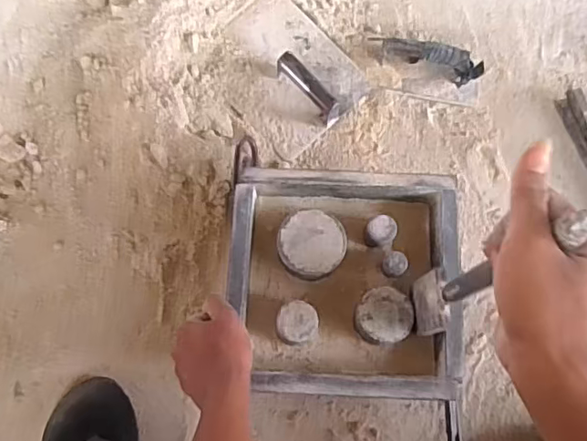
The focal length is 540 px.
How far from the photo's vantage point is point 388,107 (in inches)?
29.43

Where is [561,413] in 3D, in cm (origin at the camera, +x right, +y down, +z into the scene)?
(14.3, 10.3, 28.6)

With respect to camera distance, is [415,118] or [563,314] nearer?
[563,314]

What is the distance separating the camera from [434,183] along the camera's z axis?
59.1 centimetres

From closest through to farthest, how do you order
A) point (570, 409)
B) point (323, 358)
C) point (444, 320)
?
point (570, 409), point (444, 320), point (323, 358)

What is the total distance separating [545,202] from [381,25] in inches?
21.73

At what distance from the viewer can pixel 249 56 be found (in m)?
0.741

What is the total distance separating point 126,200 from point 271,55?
0.281m

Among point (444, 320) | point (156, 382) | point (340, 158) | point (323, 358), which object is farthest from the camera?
point (340, 158)

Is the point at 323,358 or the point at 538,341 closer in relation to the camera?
the point at 538,341

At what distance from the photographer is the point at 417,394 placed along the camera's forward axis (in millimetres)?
531

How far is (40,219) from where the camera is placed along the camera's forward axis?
2.299 feet

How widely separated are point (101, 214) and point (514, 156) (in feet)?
1.845

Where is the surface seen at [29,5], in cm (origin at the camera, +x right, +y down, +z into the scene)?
(-36.9, -30.0, 75.0)

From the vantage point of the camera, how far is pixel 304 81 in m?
0.674

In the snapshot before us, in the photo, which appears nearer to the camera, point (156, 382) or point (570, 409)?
point (570, 409)

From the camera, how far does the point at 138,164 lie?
70.7cm

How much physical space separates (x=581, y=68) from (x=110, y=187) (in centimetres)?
68.1

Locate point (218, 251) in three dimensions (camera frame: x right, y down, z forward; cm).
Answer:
(-9.7, 4.1, 69.1)

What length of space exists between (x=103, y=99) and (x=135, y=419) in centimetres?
41.6

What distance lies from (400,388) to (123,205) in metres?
0.416

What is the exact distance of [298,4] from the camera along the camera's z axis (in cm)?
75.5

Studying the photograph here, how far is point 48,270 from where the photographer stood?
0.680 m
